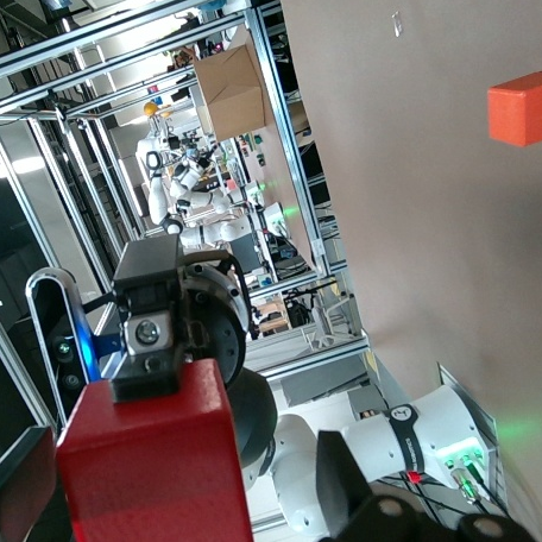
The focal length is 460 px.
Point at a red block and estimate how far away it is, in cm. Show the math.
Position in the image: (151, 476)
Opposite edges: (64, 486), (236, 456)
Apparent size = sqrt((236 - 64)**2 + (486 - 456)**2) = 175 px
Actual size ~ 5.4 cm
Depth = focal length * actual size / apparent size = 460 * 5.4 / 175 = 14.2 cm
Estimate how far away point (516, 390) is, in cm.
65.8
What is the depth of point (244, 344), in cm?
28.9
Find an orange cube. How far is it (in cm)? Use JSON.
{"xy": [531, 107], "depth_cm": 39.3}
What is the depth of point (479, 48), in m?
0.498
